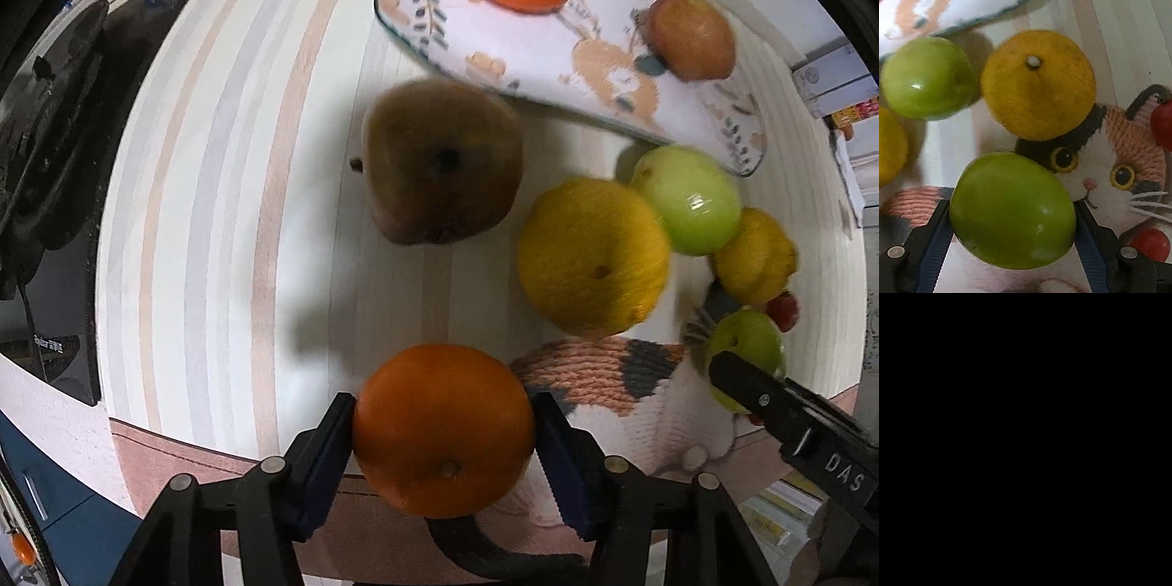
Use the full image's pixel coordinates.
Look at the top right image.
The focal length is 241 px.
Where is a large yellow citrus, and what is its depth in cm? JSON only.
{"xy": [1038, 84], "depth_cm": 9.4}
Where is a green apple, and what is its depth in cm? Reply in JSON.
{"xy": [1012, 210], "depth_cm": 9.0}
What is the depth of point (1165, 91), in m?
0.13
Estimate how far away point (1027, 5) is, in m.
0.15
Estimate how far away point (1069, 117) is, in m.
0.11
